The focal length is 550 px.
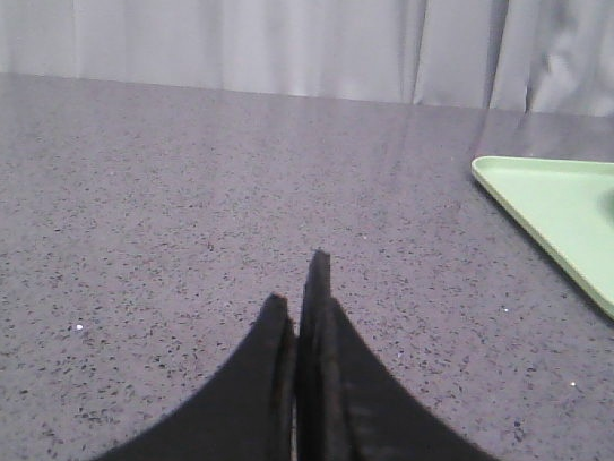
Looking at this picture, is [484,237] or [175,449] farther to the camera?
[484,237]

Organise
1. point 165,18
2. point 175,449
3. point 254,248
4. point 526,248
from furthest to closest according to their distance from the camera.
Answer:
point 165,18
point 526,248
point 254,248
point 175,449

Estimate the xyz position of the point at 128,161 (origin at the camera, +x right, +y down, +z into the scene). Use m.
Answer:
(-0.150, -0.058, 0.465)

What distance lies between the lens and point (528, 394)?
25.3cm

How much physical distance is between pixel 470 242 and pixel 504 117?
41.0cm

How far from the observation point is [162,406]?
8.93 inches

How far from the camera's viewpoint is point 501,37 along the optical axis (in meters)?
0.73

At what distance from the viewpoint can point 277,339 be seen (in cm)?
9.7

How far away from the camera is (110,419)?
0.718ft

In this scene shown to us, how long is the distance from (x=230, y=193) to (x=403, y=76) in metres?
0.41

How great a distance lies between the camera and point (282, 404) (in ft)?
0.27

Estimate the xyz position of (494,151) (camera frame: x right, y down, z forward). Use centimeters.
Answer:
(19.9, -8.4, 58.8)

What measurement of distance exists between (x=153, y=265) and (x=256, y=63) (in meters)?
0.46

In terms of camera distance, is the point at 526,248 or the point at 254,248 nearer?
the point at 254,248

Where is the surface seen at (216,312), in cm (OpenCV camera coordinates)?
(-4.6, 4.2, 28.6)

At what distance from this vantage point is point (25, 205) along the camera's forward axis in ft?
1.23

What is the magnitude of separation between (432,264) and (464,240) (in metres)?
0.05

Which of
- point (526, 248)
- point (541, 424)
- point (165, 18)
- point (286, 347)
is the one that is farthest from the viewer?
point (165, 18)

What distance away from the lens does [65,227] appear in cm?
35.4

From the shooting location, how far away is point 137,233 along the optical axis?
35.3cm

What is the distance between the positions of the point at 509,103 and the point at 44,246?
0.64 m

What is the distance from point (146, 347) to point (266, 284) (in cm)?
7.9
